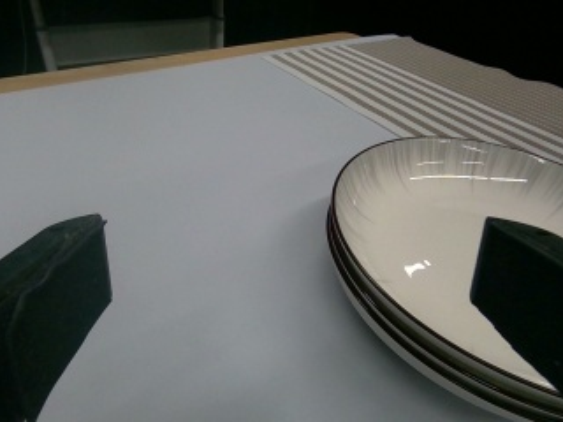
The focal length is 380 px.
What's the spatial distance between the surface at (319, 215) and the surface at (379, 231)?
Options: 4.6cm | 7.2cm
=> 4.6cm
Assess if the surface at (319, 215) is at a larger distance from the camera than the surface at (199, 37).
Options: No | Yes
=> No
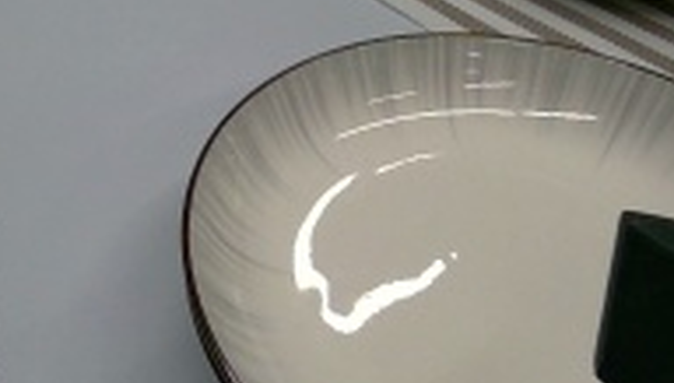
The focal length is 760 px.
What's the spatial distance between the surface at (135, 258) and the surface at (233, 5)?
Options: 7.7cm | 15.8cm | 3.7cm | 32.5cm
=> 15.8cm
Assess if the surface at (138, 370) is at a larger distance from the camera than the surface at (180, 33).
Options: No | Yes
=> No
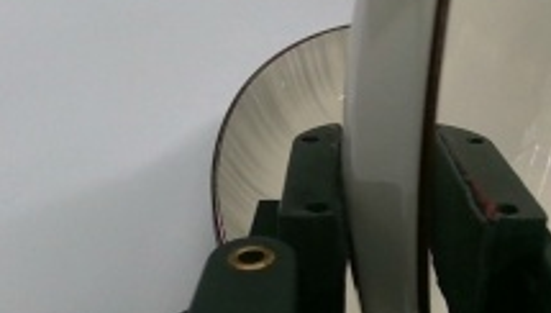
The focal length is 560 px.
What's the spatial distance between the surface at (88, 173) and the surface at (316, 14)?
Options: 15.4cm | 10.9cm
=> 15.4cm
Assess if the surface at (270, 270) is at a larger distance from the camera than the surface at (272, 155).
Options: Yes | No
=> No
